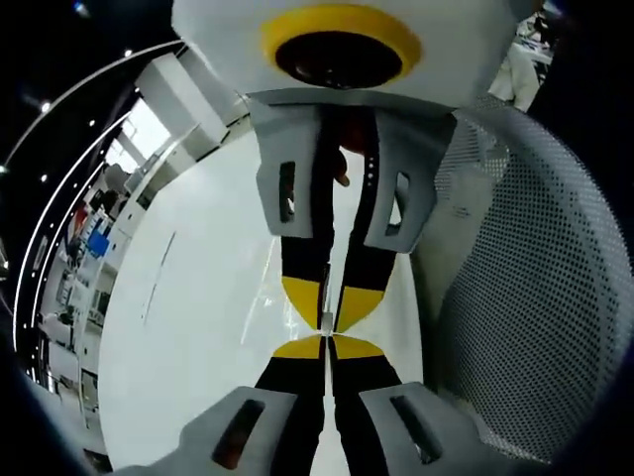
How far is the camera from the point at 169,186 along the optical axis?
871 millimetres

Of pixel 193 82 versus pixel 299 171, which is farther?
pixel 193 82

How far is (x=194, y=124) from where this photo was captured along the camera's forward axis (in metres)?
3.245

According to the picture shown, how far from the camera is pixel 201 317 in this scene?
0.290 m

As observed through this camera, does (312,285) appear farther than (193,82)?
No

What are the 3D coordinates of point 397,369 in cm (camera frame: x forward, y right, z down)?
(16.2, 7.1, 12.3)

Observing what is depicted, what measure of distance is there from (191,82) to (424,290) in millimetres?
5170

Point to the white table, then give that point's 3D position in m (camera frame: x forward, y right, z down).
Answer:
(198, 327), at (0.280, -0.204, 0.146)

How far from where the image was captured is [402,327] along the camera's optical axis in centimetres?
18.4

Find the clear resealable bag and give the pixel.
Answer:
(269, 302)

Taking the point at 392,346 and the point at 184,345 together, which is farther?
the point at 184,345

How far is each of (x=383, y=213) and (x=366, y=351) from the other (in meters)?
0.064

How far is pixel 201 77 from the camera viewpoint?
302.8 cm

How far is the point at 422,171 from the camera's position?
7.4cm

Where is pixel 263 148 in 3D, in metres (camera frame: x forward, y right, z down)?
(0.082, -0.026, -0.039)

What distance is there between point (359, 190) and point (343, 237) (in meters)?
0.084

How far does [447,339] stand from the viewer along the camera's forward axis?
0.164 m

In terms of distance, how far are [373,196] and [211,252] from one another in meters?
0.375

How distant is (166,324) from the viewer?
0.314 metres
